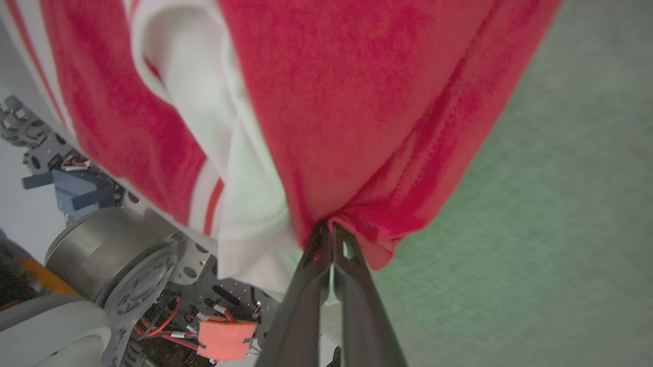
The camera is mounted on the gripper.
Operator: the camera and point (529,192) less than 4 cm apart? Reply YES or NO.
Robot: NO.
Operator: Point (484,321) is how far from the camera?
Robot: 10.7 cm.
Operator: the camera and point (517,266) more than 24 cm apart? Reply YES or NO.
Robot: NO.
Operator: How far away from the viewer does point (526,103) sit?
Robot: 7.9 cm.
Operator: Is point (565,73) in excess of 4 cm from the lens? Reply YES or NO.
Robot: YES.
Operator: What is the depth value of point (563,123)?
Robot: 7.7 cm.
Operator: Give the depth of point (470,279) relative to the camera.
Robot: 10.2 cm.
